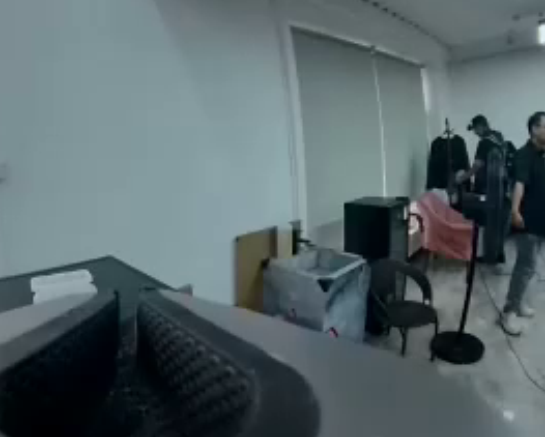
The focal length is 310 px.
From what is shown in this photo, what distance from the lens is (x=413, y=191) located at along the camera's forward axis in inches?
196.25

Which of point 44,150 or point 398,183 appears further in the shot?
point 398,183

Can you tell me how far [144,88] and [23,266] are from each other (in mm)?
1131

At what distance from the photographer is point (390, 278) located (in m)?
2.668

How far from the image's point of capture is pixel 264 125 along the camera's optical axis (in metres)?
2.192

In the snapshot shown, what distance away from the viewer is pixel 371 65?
12.489 ft

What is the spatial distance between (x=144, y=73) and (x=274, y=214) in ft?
4.439

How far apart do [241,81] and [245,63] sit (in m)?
0.147

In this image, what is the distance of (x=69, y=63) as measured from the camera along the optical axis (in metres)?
1.152

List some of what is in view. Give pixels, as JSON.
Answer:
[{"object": "machine", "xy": [71, 290]}]

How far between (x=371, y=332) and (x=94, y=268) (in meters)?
2.413

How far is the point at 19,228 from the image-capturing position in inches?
44.92

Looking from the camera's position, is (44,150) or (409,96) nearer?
(44,150)

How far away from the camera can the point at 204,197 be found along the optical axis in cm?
188.9

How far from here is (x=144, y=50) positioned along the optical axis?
4.729 feet

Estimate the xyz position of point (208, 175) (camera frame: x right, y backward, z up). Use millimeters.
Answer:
(-373, -1886, 254)

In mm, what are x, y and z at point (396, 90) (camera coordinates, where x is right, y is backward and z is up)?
(1803, -4364, 1629)

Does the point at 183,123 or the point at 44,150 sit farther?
the point at 183,123
